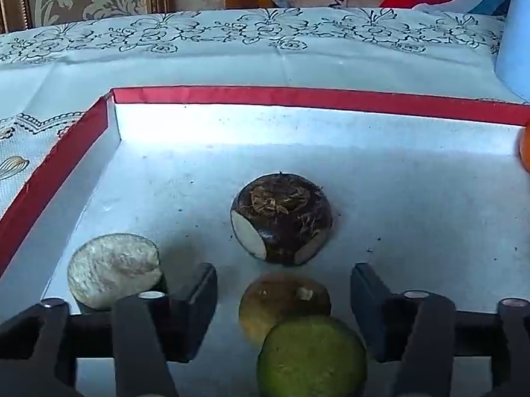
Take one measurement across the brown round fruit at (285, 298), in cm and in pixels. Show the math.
Physical size: about 3.0 cm
Edge pixels: (238, 319), (320, 284)
Size in pixels = sqrt((320 - 238)^2 + (319 - 284)^2) = 89 px
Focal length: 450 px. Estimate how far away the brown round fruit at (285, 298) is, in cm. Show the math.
Distance = focal length * physical size / size in pixels = 450 * 3.0 / 89 = 15.2 cm
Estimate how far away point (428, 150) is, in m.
0.260
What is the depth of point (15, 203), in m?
0.166
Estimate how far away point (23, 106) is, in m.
0.306
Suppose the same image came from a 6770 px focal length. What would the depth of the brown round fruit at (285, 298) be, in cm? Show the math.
Distance = focal length * physical size / size in pixels = 6770 * 3.0 / 89 = 228.2 cm
